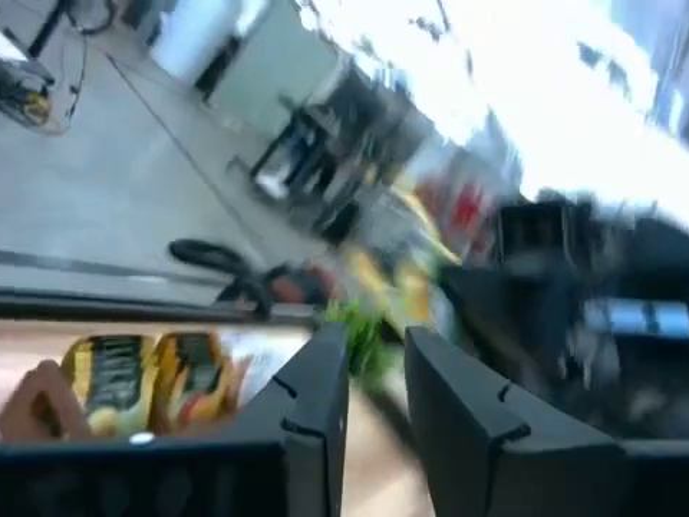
Operator: Compared with point <335, 173>, is point <201, 260> closer to the camera? Write 1 for yes and 0 for no.
Robot: 1
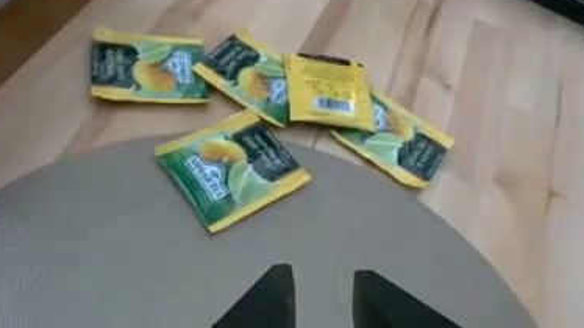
Operator: Compared with point <267, 206>, is point <495, 131> closer to the camera? Write 1 for yes and 0 for no.
Robot: 0
